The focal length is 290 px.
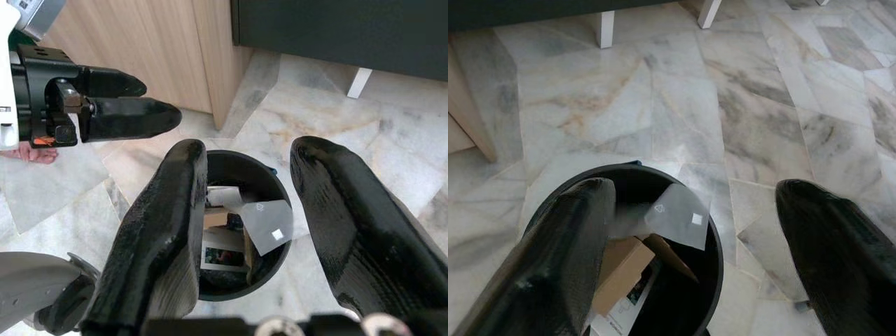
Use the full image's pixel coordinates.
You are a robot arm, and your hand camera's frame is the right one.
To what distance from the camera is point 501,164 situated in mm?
668

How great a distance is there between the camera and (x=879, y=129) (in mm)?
1052

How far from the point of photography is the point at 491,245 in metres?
0.60

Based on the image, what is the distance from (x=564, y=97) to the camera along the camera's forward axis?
0.78 m

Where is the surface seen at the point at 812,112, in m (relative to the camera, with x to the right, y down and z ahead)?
(0.495, -0.198, 0.992)

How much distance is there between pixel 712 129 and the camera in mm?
853

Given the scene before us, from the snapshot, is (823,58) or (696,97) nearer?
(696,97)

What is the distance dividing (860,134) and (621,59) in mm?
868

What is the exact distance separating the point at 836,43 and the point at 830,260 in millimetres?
1398

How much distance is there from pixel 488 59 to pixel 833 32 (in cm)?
129.5

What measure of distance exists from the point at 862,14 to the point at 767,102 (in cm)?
84.2

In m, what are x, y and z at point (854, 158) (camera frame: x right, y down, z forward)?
(0.622, -0.031, 0.963)

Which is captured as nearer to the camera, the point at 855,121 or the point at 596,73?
the point at 596,73

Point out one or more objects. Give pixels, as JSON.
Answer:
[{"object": "clear plastic sheet", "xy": [672, 210]}]

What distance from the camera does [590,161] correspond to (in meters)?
0.73

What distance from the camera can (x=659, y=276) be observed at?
0.54m

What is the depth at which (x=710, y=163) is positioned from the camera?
2.657 ft

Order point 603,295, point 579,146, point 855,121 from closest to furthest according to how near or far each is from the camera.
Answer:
point 603,295
point 579,146
point 855,121
